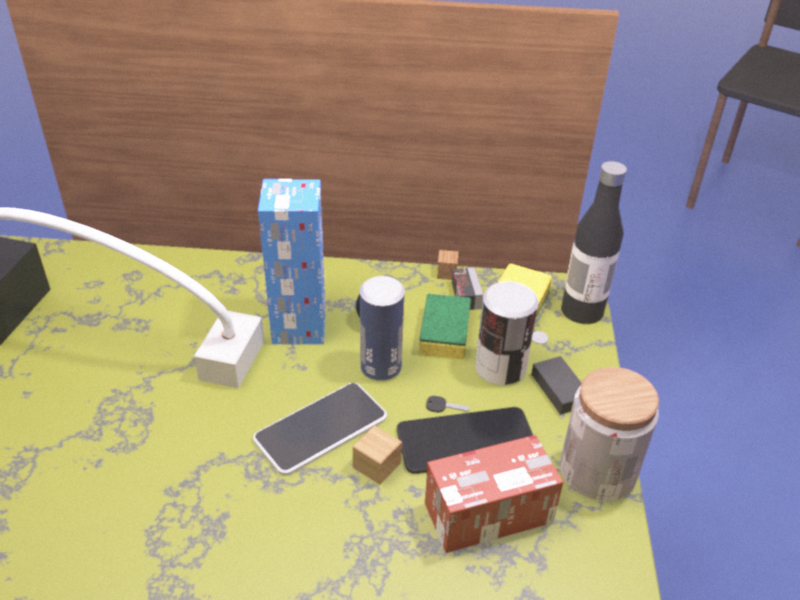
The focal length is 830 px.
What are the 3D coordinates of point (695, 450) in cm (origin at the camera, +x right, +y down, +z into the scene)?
(73.8, 37.6, 208.2)

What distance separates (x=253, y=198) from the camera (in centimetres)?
157.8

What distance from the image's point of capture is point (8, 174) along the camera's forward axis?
2963mm

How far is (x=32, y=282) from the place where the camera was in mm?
1124

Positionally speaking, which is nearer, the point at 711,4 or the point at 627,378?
the point at 627,378

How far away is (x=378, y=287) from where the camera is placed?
98.4cm

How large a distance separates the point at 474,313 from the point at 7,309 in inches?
24.32

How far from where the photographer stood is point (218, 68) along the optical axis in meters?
1.412

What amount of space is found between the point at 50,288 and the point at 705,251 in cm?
215.5

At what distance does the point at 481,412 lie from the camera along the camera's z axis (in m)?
1.006

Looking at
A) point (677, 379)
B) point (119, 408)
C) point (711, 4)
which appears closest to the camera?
point (119, 408)

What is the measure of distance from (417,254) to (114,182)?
59.3 centimetres

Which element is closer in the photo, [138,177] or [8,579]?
[8,579]

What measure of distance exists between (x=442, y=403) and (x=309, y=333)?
0.200m

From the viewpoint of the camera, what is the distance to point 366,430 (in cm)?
98.6

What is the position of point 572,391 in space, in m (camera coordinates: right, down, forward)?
(0.211, 0.112, 1.019)

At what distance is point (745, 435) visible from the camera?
2.124 metres

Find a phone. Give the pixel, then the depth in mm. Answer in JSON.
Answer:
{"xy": [458, 434], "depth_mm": 979}
